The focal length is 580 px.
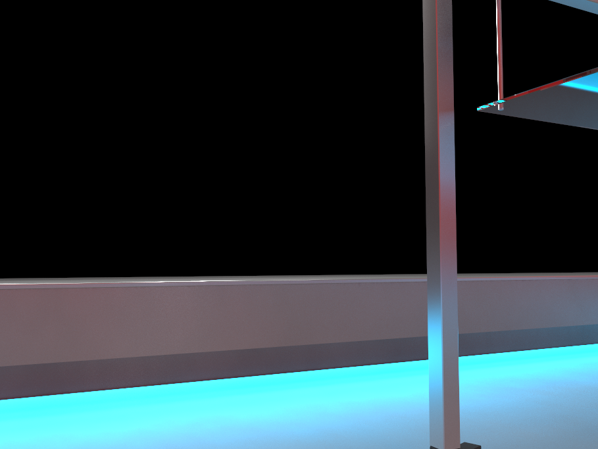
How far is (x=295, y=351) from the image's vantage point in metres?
1.58

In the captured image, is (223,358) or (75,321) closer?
(75,321)

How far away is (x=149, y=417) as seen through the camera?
1.09m

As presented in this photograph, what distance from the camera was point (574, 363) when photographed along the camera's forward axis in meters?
1.72

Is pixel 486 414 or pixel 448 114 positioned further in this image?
pixel 486 414

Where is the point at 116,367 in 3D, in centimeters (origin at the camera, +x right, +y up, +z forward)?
(-43, -34, 136)

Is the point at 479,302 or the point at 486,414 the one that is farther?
the point at 479,302

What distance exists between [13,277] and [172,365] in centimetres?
72

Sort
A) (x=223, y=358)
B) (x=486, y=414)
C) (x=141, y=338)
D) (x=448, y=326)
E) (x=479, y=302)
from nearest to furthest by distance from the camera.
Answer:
(x=448, y=326), (x=486, y=414), (x=141, y=338), (x=223, y=358), (x=479, y=302)

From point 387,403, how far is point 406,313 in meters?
0.35

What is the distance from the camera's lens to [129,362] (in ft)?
4.49

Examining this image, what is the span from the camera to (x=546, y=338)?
2032mm

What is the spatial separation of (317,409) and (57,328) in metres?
0.53

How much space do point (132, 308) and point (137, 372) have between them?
0.27 meters

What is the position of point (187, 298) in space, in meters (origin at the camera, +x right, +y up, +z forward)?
(-0.24, -0.16, 1.24)

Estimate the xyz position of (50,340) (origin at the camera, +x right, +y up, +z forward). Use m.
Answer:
(-0.48, -0.22, 1.11)

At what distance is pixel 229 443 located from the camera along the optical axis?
36.6 inches

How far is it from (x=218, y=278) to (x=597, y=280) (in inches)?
47.0

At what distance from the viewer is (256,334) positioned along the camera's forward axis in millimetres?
1311

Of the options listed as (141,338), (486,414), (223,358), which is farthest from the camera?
(223,358)

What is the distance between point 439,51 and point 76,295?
0.83 meters

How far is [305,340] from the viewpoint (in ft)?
4.49

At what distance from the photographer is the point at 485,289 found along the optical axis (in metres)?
1.64
